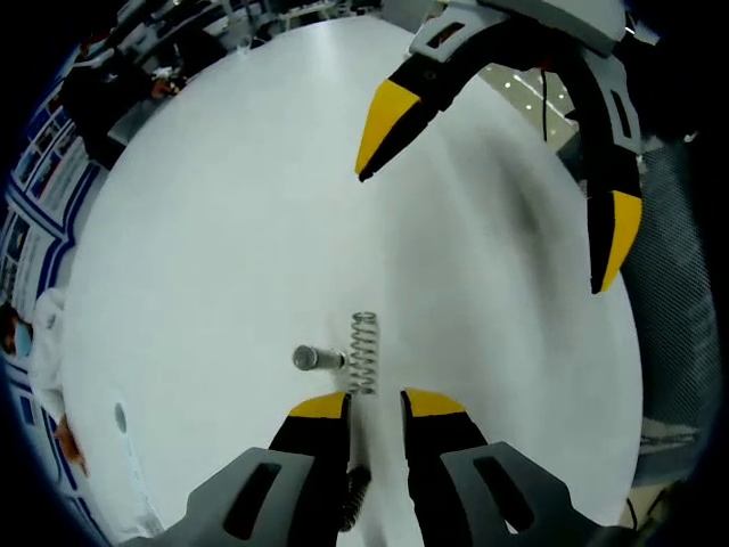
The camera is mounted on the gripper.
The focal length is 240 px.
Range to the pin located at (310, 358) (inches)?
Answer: Approximately 3.8 in.
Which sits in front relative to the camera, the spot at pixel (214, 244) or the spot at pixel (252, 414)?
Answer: The spot at pixel (252, 414).
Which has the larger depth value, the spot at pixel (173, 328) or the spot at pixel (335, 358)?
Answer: The spot at pixel (173, 328).
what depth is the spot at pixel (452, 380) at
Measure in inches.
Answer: Approximately 5.4 in.
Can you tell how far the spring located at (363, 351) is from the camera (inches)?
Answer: Approximately 5.8 in.
